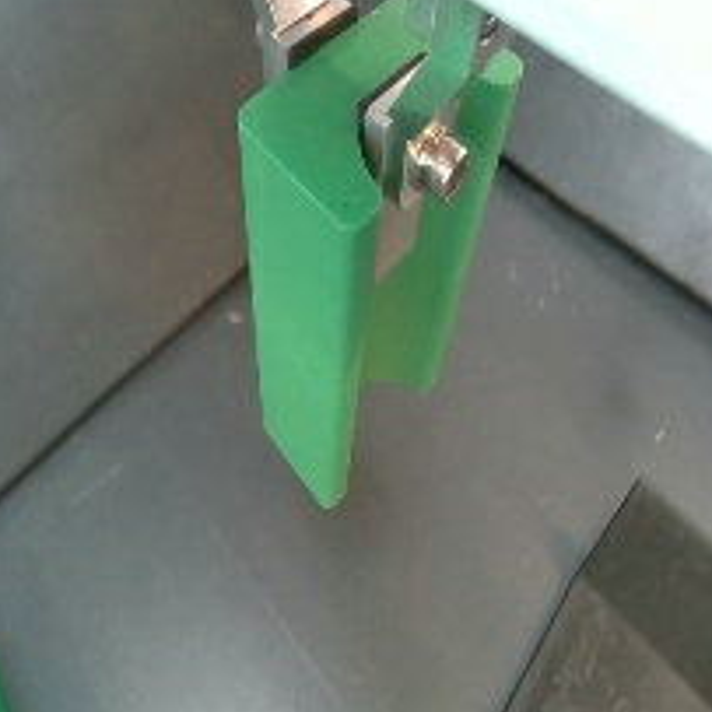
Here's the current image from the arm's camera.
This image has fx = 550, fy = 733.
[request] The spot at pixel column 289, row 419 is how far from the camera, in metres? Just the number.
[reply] 0.182
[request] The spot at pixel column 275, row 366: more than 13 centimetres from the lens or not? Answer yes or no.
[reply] Yes.
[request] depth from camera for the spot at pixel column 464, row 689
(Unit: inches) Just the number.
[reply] 9.1
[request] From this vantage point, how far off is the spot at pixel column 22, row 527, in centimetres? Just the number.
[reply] 24.9
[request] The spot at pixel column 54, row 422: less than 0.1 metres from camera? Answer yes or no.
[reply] No.
